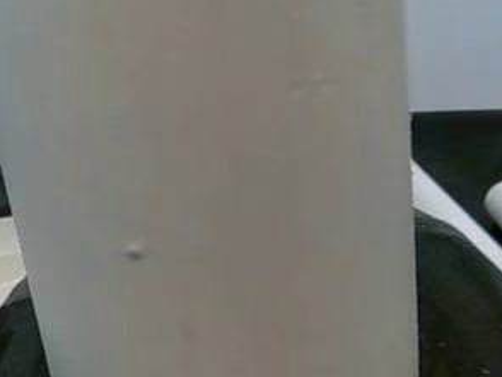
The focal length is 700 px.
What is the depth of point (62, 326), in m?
0.06
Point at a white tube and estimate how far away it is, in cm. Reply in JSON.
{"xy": [221, 96], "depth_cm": 5.3}
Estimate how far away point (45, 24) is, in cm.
5.5
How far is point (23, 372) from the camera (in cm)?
6.3
